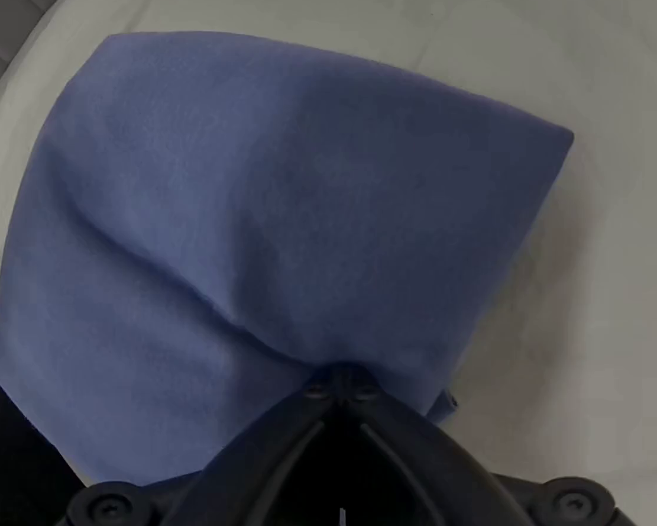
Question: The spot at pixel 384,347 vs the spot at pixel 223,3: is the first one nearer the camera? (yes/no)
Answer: Yes

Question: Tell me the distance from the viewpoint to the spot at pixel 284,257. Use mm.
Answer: 113

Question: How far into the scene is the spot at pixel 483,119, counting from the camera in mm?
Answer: 100

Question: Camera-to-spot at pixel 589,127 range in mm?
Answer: 93

